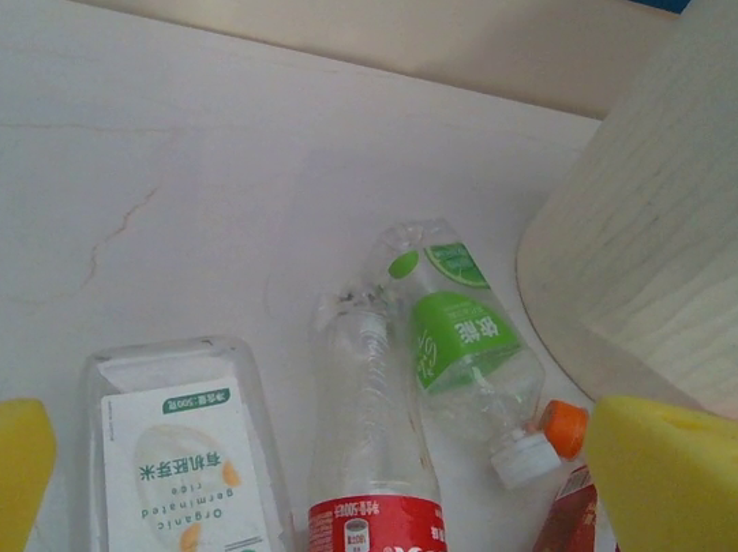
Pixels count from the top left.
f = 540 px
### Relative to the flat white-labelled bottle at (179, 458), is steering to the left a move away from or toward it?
Toward

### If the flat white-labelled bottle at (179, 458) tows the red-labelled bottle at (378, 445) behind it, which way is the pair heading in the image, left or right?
Left

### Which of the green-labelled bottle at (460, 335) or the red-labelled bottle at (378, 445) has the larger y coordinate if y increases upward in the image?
The green-labelled bottle

